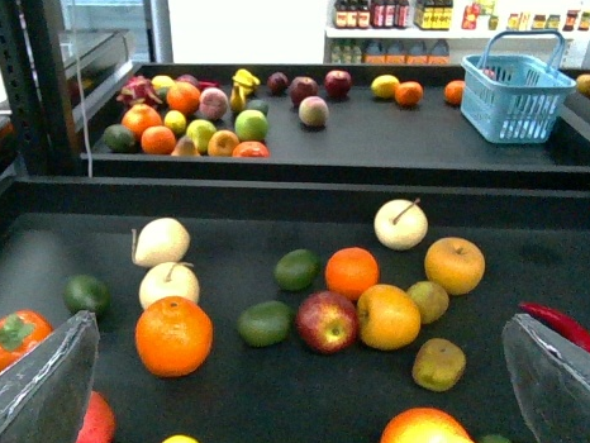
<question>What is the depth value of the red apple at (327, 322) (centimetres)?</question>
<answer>67.1 cm</answer>
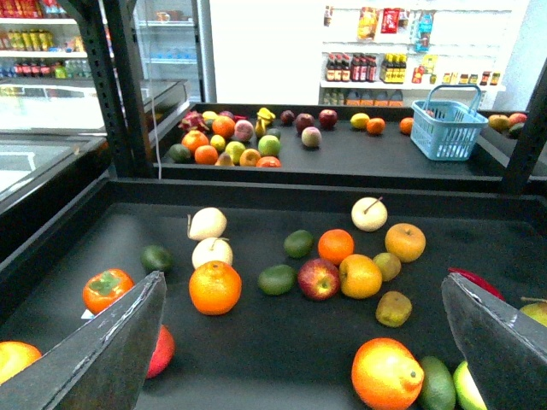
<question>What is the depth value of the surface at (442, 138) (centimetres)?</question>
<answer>137.7 cm</answer>
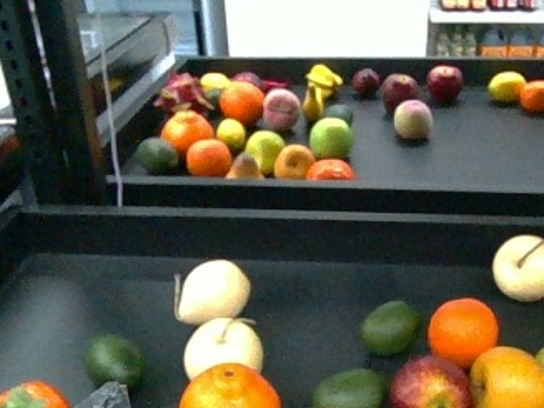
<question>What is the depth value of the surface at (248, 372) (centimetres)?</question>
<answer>65.3 cm</answer>
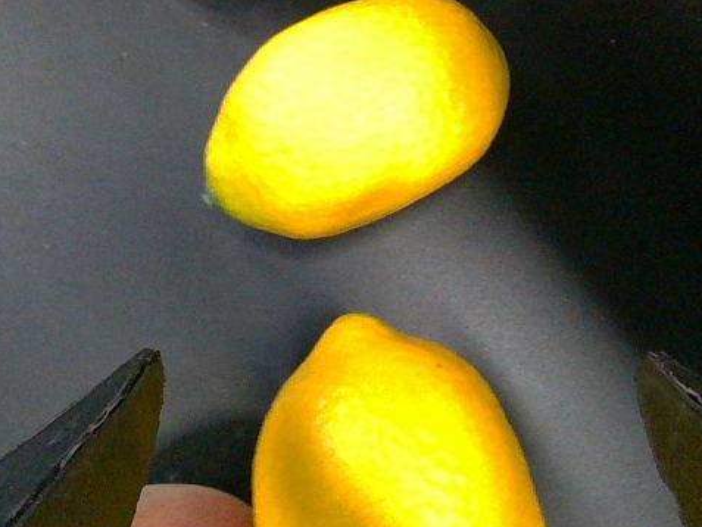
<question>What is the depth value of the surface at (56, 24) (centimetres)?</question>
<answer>19.6 cm</answer>
